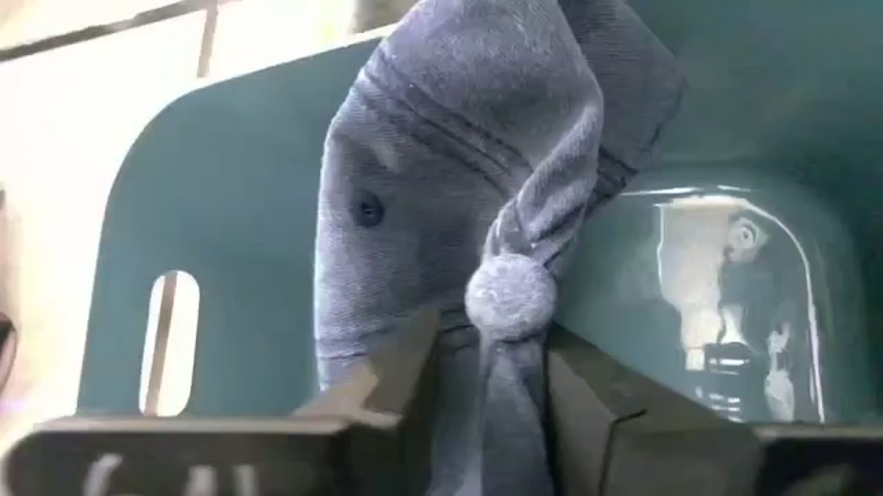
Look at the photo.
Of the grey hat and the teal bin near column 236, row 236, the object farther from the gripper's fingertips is the teal bin.
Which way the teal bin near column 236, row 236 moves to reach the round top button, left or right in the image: right.
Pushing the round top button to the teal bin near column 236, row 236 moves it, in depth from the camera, farther
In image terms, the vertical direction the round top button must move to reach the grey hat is up.
